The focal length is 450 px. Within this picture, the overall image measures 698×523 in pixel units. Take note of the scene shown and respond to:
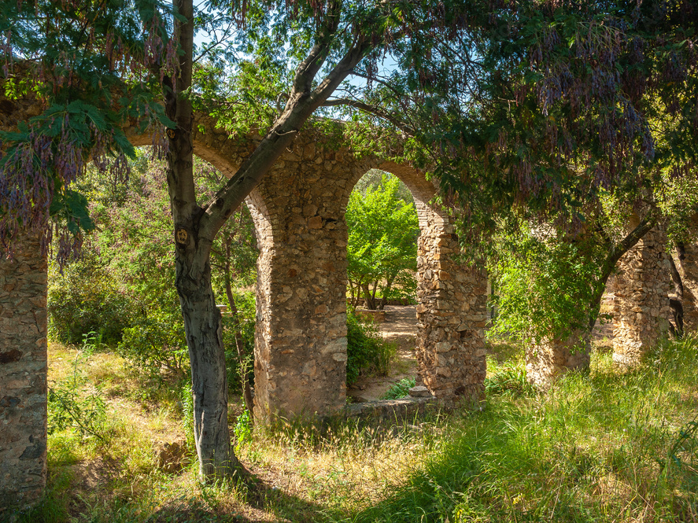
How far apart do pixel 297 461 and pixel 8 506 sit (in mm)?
2525

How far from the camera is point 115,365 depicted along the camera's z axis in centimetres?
779

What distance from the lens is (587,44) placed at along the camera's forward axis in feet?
10.8

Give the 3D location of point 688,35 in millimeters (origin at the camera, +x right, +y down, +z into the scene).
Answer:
(2641, -1760, 3558)

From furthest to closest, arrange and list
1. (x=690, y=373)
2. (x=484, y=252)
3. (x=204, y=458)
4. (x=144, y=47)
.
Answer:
(x=690, y=373) > (x=484, y=252) > (x=204, y=458) > (x=144, y=47)

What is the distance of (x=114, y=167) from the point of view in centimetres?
277

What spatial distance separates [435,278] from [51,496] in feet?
16.5

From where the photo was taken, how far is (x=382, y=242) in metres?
12.4

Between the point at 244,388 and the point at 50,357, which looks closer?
the point at 244,388

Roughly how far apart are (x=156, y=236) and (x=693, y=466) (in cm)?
668

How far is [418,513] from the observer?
3.25m

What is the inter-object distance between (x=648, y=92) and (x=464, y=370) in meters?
4.30

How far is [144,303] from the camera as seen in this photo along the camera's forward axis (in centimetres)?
784

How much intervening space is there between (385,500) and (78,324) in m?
8.02

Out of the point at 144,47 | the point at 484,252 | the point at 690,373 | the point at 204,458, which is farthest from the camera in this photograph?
the point at 690,373

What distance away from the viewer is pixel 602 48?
3197 millimetres

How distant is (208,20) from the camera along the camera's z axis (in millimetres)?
3994

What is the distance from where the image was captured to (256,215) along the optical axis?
5.64 metres

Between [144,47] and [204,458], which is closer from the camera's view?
[144,47]

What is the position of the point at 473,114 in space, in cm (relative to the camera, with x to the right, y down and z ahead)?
(106, -126, 389)

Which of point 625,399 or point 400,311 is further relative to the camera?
point 400,311

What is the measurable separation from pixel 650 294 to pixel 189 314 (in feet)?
29.9

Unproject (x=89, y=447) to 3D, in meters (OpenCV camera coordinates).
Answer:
(-2.77, 1.98, 4.79)
